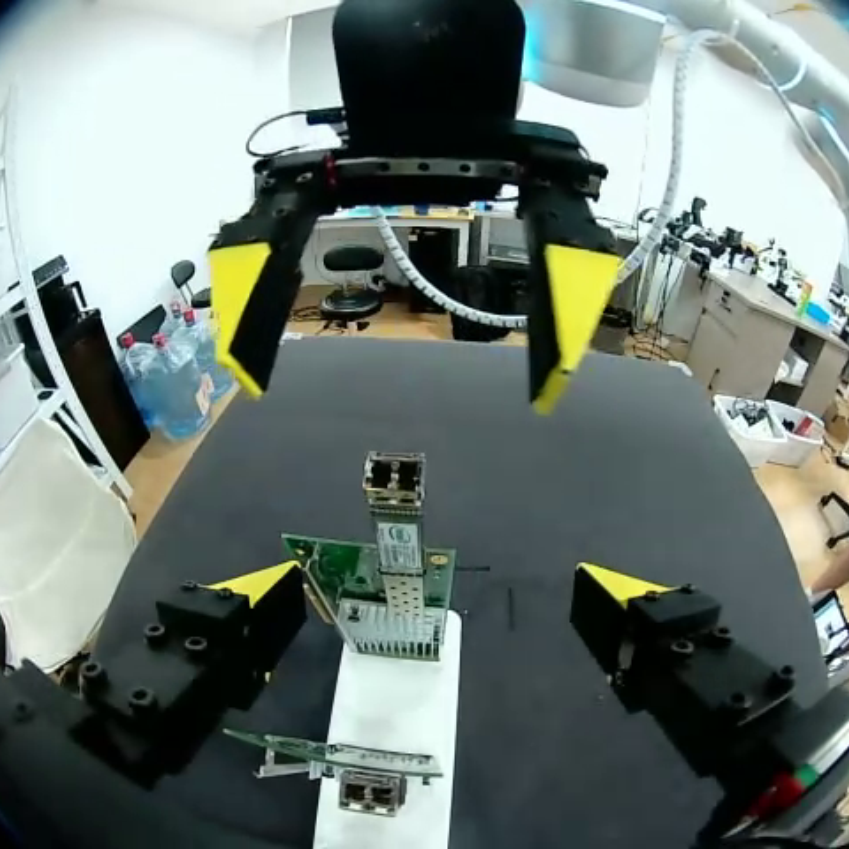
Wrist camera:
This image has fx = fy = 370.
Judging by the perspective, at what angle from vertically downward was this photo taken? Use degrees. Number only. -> 50
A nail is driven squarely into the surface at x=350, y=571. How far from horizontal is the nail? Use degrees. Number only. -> 8
